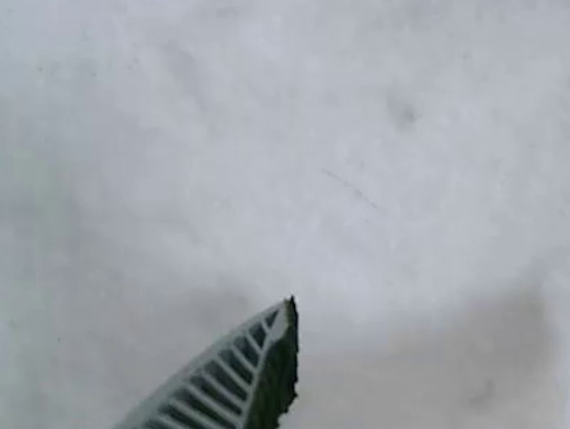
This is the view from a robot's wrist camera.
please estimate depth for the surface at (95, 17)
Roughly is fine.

0.21 m

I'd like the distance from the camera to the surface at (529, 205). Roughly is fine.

0.16 m

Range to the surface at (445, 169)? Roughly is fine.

0.16 m

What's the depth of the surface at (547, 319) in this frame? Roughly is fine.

0.15 m

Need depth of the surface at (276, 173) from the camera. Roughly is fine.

0.18 m

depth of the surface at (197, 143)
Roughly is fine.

0.19 m

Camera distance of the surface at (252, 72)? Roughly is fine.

0.19 m

